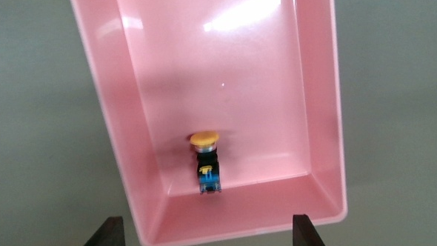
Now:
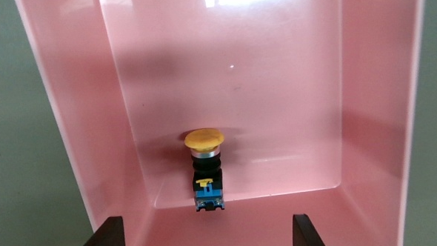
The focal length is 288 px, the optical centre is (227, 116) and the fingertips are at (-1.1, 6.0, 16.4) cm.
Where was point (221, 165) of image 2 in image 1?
[218, 158]
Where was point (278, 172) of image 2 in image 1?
[262, 163]
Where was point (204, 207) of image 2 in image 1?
[205, 191]
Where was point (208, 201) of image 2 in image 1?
[209, 186]
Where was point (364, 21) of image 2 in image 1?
[311, 48]
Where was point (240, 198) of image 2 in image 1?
[234, 185]
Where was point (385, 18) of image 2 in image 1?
[320, 46]
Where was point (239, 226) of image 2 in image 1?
[233, 203]
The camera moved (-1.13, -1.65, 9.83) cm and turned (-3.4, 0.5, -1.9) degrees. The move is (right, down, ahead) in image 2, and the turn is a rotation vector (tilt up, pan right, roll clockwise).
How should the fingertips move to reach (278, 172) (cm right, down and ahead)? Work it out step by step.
Match in image 1: (262, 163)
Lens distortion: small
Without the rotation = (262, 163) rotated by (3.4, -0.5, 1.9) degrees = (258, 147)
Disparity in y = 147 - 172 = -25 px
Pixels from centre = 147 - 116 = 31 px
Depth = (focal length · move down - pixels from centre · move ahead) / disparity = (288 · (-1.65) - 31 · 9.83) / (-25) = (-475.2 - 304.73) / (-25) = -779.93 / (-25) = 31.2 cm
Right of the camera = (x - centre x) · depth / focal length = (278 - 227) · 31.2 / 288 = 5.5 cm
Down from the camera = (y - centre y) · depth / focal length = (172 - 116) · 31.2 / 288 = 6.1 cm
From the fingertips = (right, down, depth) - fingertips = (5.5, 6.1, 31.2) - (-1.1, 6.0, 16.4) = (6.6, 0.1, 14.8) cm
Is that point where the fingertips would close? no
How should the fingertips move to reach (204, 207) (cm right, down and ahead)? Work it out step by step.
Match in image 1: (205, 191)
Lens distortion: small
Without the rotation = (205, 191) rotated by (3.4, -0.5, 1.9) degrees = (201, 172)
Disparity in y = 172 - 207 = -35 px
Pixels from centre = 172 - 116 = 56 px
Depth = (focal length · move down - pixels from centre · move ahead) / disparity = (288 · (-1.65) - 56 · 9.83) / (-35) = (-475.2 - 550.48) / (-35) = -1025.68 / (-35) = 29.3 cm
Right of the camera = (x - centre x) · depth / focal length = (204 - 227) · 29.3 / 288 = -2.3 cm
Down from the camera = (y - centre y) · depth / focal length = (207 - 116) · 29.3 / 288 = 9.3 cm
From the fingertips = (right, down, depth) - fingertips = (-2.3, 9.3, 29.3) - (-1.1, 6.0, 16.4) = (-1.2, 3.3, 12.9) cm
Is that point where the fingertips would close? no
